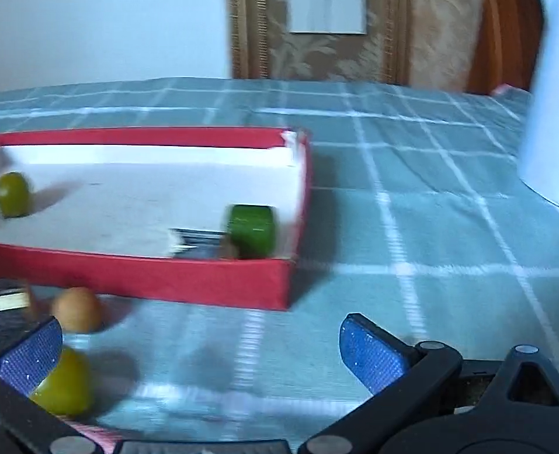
Hey, which is nearer the camera, the point at 121,265 or the yellow-green fruit at 66,384?
=> The yellow-green fruit at 66,384 is closer to the camera.
which one closer to camera, the point at 208,413 or the point at 290,354?
=> I'd say the point at 208,413.
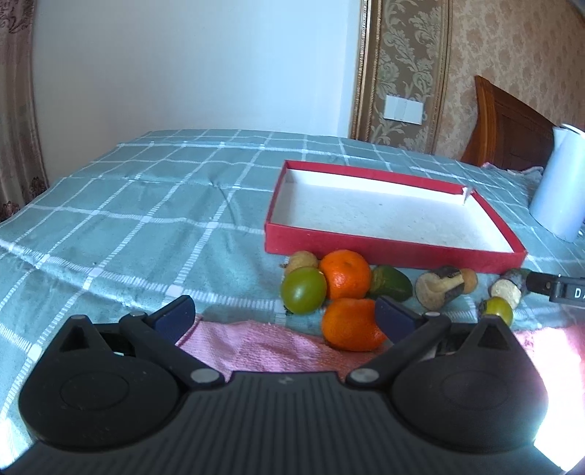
Hey, which is nearer the camera, the shallow red tray at 388,251 or the dark green fruit at 389,282?
=> The dark green fruit is closer to the camera.
which one closer to camera, the pink towel at 262,347 or the green round fruit at 304,291?
=> I'd say the pink towel.
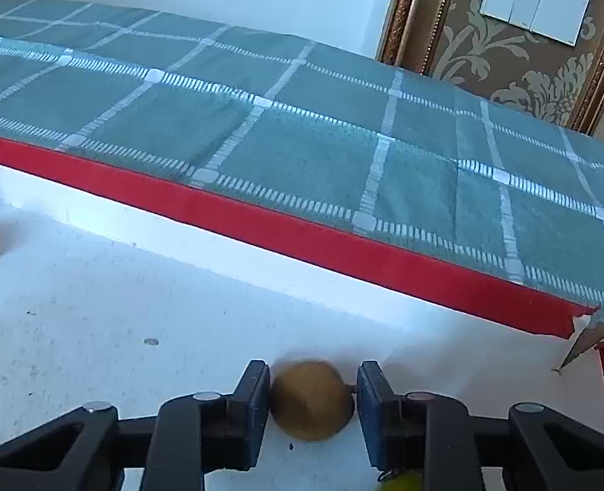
Hey, which is nearer the camera, the box at 252,217 or the brown longan at 312,401?
=> The brown longan is closer to the camera.
which one closer to camera, the point at 463,8 or the point at 421,247?
=> I'd say the point at 421,247.
